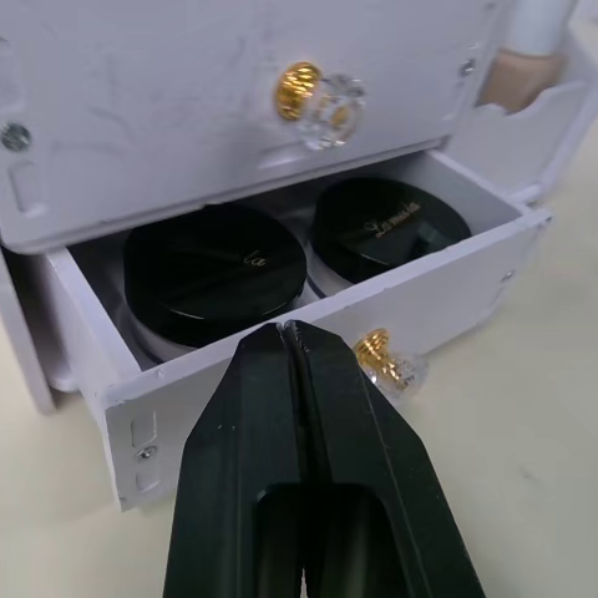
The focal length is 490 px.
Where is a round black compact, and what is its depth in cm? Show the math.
Pixel: (213, 270)
Endpoints: (127, 302), (299, 245)
Span in pixels = sqrt((299 - 127)^2 + (302 - 245)^2) = 181 px
True span ≈ 5.6 cm
Depth = focal length * true span / span in pixels = 490 * 5.6 / 181 = 15.2 cm
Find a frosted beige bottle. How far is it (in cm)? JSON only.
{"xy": [528, 62], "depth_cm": 22.4}
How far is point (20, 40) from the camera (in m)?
0.088
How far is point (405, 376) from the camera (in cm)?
13.7
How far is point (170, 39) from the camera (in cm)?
10.2
